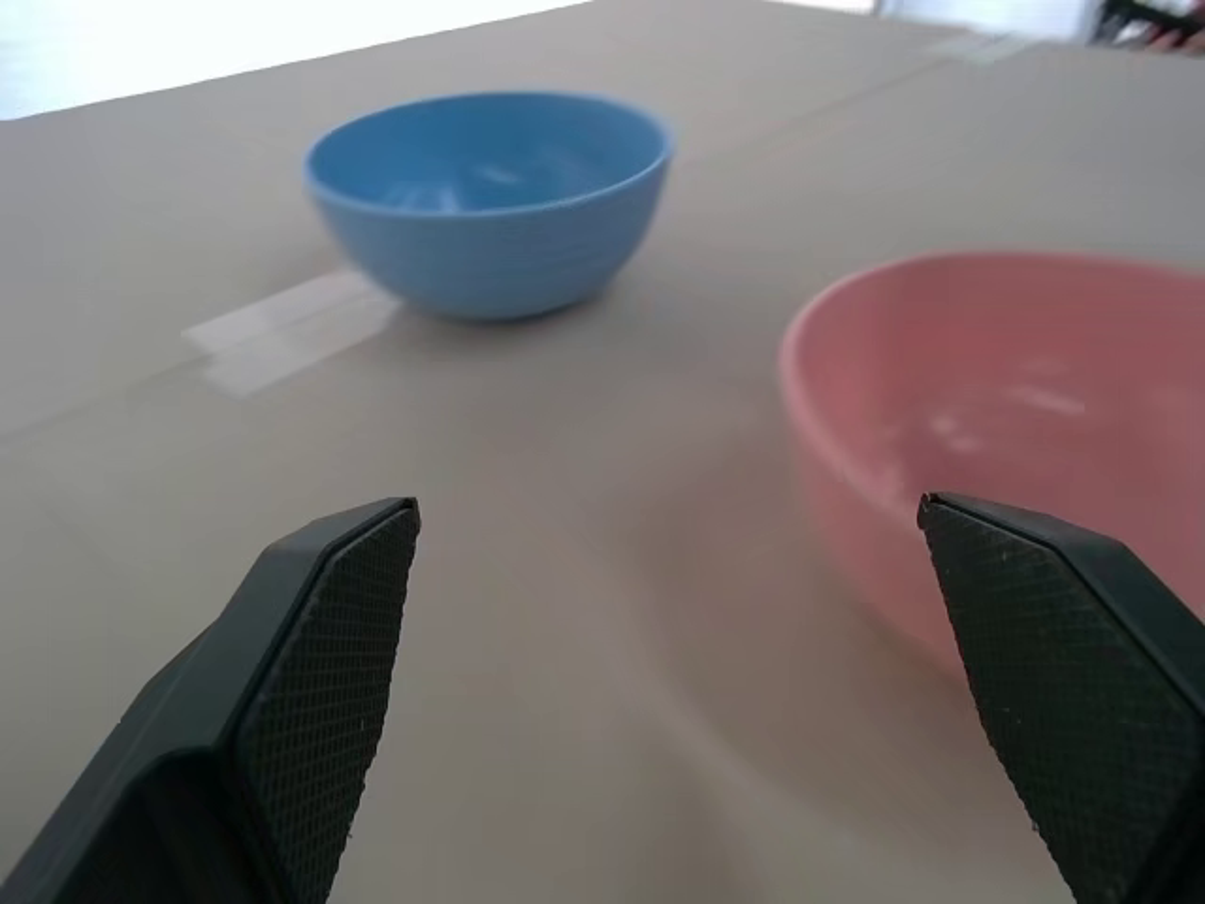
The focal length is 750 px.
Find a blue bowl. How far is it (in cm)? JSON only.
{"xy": [513, 168], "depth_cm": 32.8}
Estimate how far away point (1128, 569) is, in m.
0.072
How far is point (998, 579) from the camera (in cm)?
8.4
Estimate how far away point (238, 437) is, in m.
0.242
